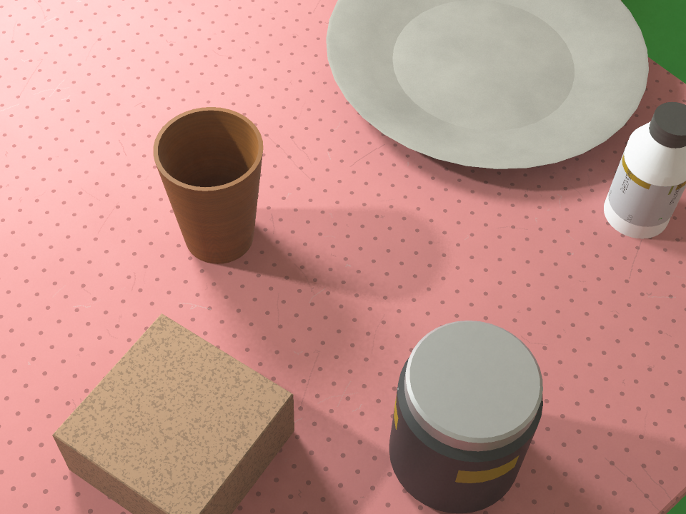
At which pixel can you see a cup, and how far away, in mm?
[211, 162], 727 mm

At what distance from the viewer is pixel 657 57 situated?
2177 millimetres

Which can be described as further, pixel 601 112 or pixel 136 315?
pixel 601 112

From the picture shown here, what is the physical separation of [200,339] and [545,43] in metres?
0.415

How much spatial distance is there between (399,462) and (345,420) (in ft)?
0.193

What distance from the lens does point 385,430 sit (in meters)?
0.669

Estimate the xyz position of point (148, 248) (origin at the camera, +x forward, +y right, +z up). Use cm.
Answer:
(74.6, -14.0, 0.6)

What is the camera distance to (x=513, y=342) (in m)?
0.589

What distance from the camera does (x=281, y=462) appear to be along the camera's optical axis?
0.655 metres

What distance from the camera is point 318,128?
81.5cm

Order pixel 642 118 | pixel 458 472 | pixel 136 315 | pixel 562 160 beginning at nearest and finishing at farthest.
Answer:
pixel 458 472
pixel 136 315
pixel 562 160
pixel 642 118

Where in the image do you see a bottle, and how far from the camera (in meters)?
[649,175], 0.706 meters

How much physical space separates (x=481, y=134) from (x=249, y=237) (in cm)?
20.7

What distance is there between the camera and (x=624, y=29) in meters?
0.857

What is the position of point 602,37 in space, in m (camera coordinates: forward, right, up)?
(0.862, 0.216, 0.183)

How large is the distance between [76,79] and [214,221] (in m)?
0.233

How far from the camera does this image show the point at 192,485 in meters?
0.589

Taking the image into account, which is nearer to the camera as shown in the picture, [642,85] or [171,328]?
[171,328]

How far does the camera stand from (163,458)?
1.962ft
